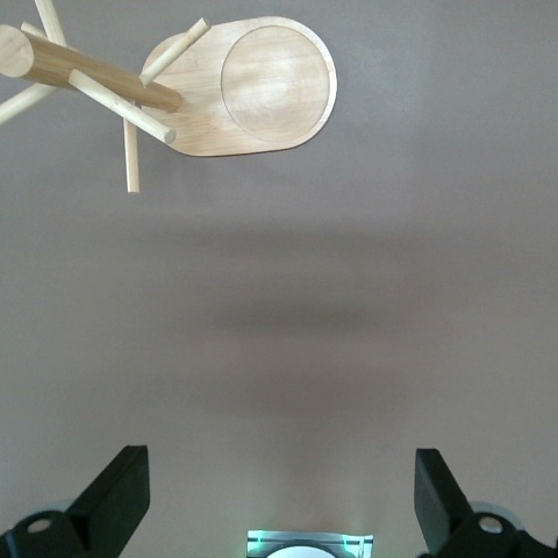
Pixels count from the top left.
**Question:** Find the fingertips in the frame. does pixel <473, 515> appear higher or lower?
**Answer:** lower

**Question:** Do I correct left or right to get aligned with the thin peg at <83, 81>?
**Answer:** left

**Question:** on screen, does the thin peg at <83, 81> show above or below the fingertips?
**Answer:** above

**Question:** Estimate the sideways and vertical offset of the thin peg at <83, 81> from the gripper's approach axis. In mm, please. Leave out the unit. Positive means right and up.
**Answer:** (-130, 176)

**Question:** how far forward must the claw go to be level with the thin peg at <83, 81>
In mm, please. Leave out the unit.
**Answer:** 124

